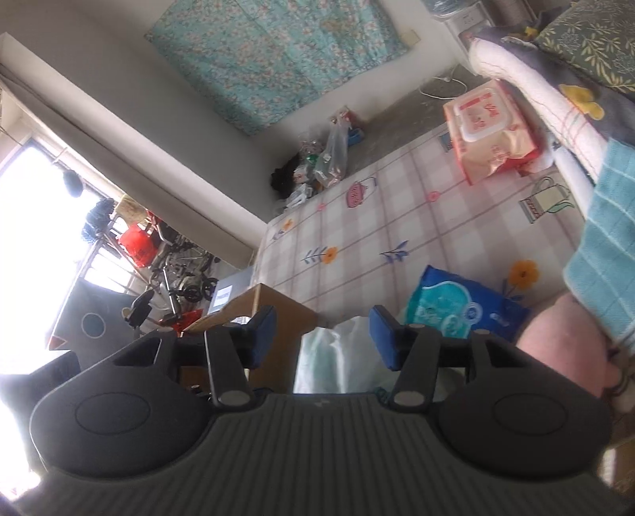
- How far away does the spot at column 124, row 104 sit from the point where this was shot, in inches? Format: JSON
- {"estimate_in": 56.6}
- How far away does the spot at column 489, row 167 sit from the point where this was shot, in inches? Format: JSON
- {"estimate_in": 13.7}
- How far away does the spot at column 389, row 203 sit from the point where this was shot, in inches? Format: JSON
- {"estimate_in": 20.3}
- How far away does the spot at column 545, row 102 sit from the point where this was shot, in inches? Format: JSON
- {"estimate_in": 9.9}
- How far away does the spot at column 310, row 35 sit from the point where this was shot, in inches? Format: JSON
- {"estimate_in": 59.5}
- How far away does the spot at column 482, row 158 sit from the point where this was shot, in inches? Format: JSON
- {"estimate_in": 13.6}
